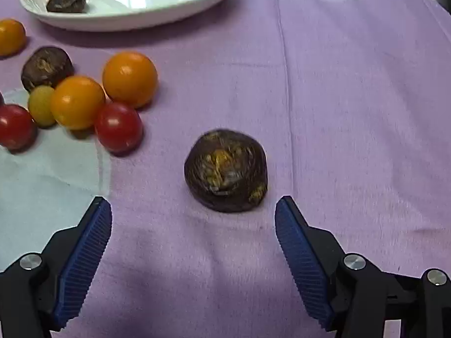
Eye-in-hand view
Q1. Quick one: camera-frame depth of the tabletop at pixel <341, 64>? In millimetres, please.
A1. 234 mm

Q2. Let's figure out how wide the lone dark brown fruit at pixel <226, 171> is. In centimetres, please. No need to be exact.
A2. 4 cm

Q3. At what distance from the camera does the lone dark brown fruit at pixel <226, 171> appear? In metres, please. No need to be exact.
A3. 0.15 m

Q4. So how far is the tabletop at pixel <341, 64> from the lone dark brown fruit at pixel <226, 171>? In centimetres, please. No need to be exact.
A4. 16 cm

